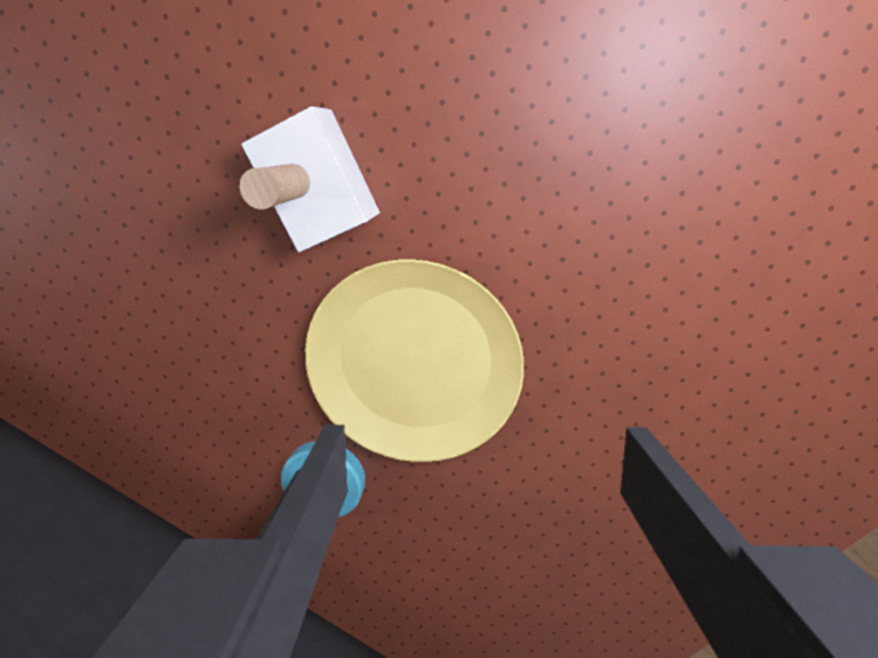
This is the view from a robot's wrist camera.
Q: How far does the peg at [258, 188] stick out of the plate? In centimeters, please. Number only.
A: 6.6
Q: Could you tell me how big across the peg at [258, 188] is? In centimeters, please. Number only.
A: 2.8
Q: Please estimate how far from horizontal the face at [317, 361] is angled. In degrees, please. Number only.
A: 31
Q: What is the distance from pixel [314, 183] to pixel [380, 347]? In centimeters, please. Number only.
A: 17.3
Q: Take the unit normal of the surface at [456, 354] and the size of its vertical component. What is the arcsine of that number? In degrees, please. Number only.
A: 90
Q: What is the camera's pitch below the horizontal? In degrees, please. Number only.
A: 69
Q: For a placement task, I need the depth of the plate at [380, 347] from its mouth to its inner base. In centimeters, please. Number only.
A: 1.6
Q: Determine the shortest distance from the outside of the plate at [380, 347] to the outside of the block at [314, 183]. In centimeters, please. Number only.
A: 3.8
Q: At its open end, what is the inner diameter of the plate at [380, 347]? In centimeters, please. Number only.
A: 20.9
